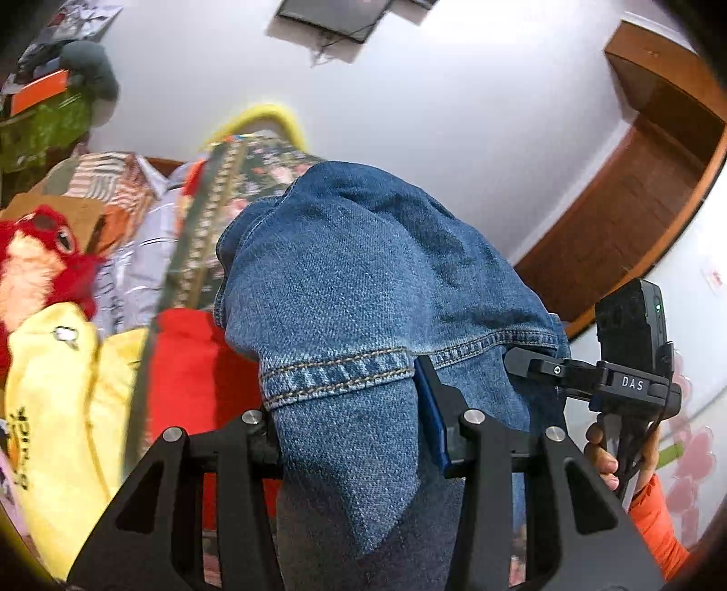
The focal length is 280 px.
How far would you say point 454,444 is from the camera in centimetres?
7.2

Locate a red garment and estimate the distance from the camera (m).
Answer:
(191,363), 0.236 m

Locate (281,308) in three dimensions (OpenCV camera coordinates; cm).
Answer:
(-3.0, 0.5, 10.0)

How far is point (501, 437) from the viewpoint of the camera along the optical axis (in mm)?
66

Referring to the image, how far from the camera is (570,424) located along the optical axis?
0.98 metres

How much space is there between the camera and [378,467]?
75 millimetres

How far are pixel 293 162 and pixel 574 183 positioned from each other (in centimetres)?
223.2

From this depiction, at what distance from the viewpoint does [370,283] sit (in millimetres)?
111

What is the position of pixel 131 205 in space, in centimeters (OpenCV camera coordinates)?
(-62.5, -23.5, 52.8)

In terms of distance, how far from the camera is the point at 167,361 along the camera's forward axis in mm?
228

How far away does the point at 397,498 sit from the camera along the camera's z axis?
7.2cm

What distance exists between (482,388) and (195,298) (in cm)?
40.4

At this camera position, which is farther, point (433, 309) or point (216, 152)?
point (216, 152)

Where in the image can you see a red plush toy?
(40, 253)

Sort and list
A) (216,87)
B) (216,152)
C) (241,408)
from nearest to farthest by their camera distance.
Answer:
1. (241,408)
2. (216,152)
3. (216,87)

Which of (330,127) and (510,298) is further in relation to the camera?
(330,127)

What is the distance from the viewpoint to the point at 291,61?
86.9 cm

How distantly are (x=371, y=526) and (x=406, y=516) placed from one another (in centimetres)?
1.6

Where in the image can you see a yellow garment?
(60,387)

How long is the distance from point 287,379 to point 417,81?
143.4 cm
